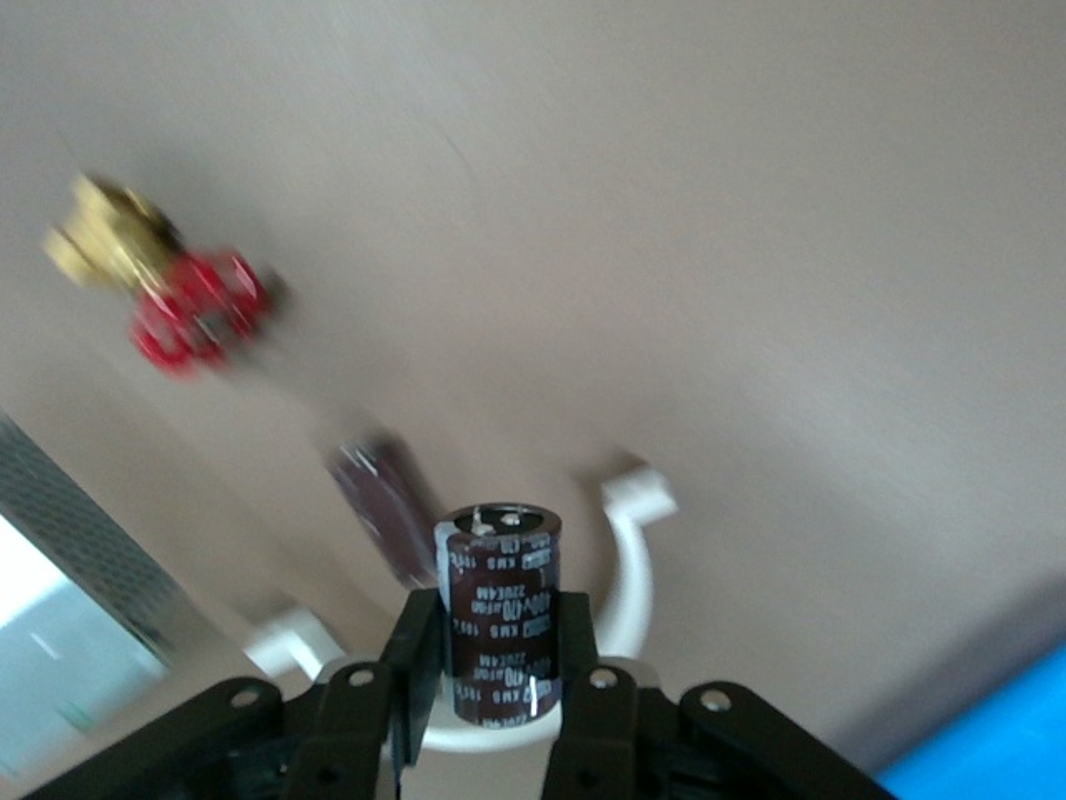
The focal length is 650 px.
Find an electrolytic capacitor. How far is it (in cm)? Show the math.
Position in the image: (497, 615)
Edges: (498, 504), (498, 727)
Apparent size = 727 - 504 = 223 px
Real size: about 5.1 cm
Distance from the camera = focal length * real size / apparent size = 650 * 5.1 / 223 = 14.9 cm
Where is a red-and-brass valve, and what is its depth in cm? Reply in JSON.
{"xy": [160, 292], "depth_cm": 22.0}
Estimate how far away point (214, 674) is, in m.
0.317
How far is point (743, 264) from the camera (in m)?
0.267
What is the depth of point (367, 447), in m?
0.284
